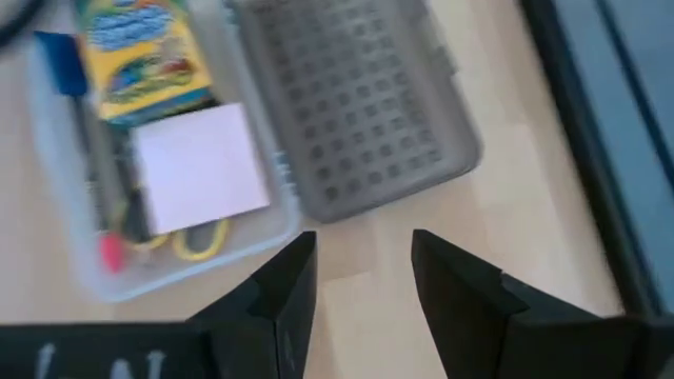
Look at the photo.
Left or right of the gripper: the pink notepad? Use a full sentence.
Relative to the end effector, the pink notepad falls on the left.
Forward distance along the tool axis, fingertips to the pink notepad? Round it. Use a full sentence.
Counting only the direction the gripper points, the pink notepad is ahead of the jaw tips by 13 cm.
